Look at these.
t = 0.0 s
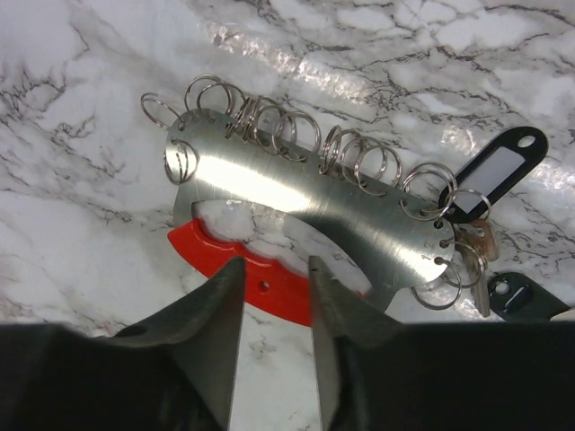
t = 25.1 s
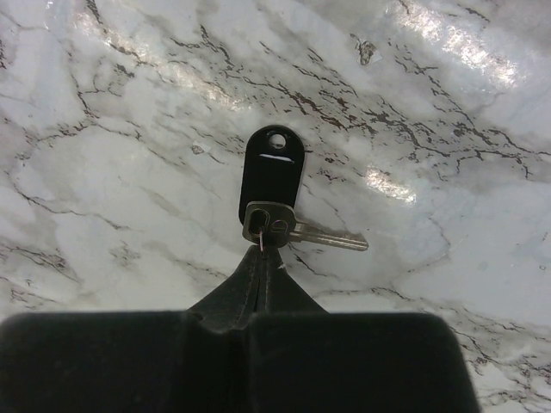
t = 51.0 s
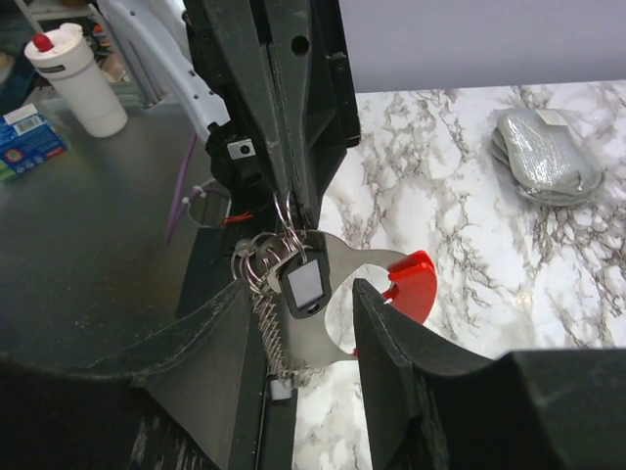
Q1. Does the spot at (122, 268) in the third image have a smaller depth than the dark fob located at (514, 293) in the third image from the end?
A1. No

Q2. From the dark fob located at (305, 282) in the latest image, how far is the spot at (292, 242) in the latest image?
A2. Approximately 1.7 centimeters

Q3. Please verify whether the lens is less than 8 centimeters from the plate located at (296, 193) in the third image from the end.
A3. No

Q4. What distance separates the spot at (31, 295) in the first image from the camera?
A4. Approximately 24.2 centimeters

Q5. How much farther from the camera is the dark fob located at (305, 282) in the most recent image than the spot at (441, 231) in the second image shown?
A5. 2.2 centimeters

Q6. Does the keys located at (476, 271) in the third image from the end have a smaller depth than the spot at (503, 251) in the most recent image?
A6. Yes

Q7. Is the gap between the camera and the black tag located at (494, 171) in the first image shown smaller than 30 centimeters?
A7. Yes

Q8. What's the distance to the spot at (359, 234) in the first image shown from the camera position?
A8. Approximately 17.3 centimeters

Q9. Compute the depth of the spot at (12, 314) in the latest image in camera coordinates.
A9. Approximately 50.4 centimeters

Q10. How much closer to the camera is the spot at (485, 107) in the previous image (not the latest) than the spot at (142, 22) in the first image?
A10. 6.9 centimeters

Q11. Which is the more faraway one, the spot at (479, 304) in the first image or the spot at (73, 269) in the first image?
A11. The spot at (73, 269) in the first image

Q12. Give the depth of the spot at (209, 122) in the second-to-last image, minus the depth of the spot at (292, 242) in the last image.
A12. -2.6 centimeters

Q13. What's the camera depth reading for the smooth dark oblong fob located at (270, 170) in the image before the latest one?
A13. Approximately 12.9 centimeters

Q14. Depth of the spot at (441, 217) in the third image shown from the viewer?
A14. Approximately 52.3 centimeters

